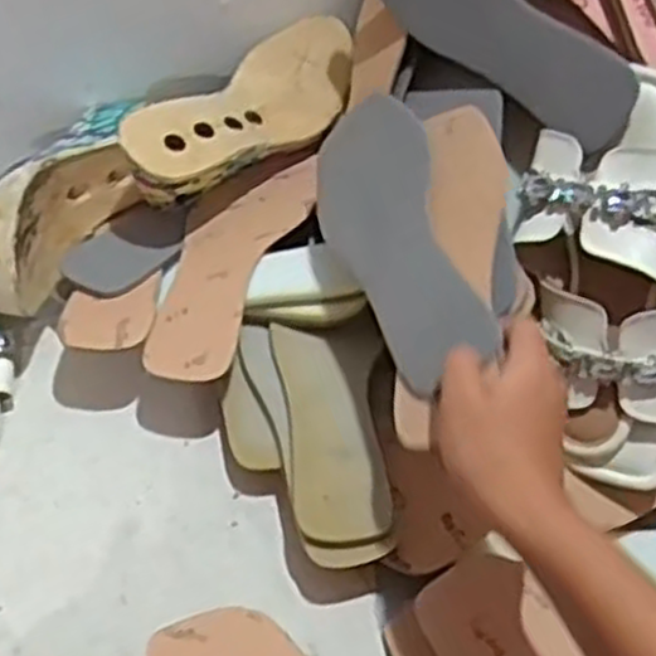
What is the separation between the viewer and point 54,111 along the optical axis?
29.50 inches

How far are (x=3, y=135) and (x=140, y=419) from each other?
0.254 metres

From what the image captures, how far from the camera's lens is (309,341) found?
2.127ft

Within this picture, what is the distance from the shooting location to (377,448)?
59.6cm

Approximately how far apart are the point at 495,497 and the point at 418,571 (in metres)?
0.155

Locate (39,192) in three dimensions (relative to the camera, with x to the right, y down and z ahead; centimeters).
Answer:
(-19.4, -9.1, 65.4)

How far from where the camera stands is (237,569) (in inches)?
23.50

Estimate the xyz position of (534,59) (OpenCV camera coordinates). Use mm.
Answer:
(127, -165, 598)

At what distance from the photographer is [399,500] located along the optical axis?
1.956 feet

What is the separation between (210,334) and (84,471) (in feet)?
0.406

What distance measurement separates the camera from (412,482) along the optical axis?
0.595 m

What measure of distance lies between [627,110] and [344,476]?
27.0 cm

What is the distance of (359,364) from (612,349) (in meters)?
0.163

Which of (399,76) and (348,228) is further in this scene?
(399,76)

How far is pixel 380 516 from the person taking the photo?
570mm

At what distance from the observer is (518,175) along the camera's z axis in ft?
1.932

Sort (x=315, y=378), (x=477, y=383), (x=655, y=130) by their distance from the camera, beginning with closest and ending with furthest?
(x=477, y=383), (x=655, y=130), (x=315, y=378)

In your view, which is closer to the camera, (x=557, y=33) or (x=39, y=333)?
(x=557, y=33)

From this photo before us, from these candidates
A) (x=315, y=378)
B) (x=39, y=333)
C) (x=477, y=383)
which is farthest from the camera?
(x=39, y=333)

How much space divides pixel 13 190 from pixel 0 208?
0.054 ft

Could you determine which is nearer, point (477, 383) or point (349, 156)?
point (477, 383)

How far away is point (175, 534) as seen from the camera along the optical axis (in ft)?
2.002

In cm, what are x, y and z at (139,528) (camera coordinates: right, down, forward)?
(-12.1, 12.8, 61.2)
